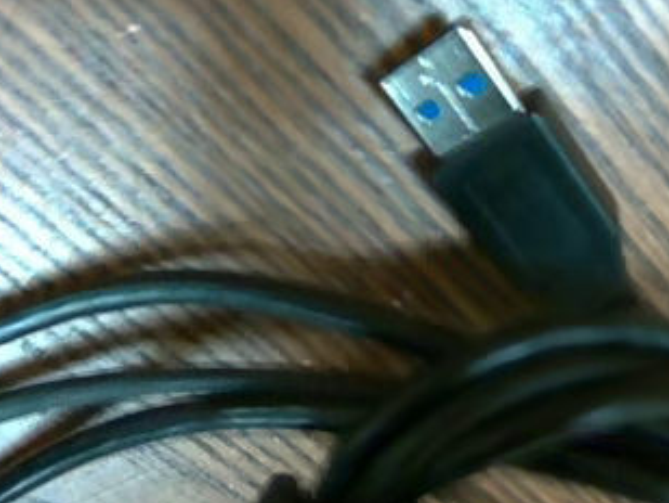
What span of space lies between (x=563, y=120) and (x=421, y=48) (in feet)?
0.071

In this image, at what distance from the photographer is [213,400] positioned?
10.4 cm

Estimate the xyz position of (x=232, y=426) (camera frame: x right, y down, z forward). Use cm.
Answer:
(-1.5, 2.6, 10.5)

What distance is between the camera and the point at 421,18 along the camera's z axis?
88 millimetres

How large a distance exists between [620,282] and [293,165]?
0.047m

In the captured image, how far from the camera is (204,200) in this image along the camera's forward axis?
0.312ft

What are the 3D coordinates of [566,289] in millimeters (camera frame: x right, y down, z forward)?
(32, 5, 95)

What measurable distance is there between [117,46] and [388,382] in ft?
0.192

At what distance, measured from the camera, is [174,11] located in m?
0.086

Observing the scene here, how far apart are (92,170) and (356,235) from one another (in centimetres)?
3.6

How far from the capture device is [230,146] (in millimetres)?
93

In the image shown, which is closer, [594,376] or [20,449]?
[594,376]

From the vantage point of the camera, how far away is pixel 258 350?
10.4 centimetres

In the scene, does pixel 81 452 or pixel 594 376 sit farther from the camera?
pixel 81 452

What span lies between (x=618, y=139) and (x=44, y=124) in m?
0.075

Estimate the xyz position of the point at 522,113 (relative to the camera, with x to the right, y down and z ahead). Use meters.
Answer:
(0.024, -0.017, 0.088)

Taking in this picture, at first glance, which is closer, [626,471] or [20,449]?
[626,471]

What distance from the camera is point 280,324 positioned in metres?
0.102

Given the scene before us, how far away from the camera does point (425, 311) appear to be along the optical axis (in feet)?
0.336

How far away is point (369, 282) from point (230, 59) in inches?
1.40

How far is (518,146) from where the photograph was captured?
0.088 metres
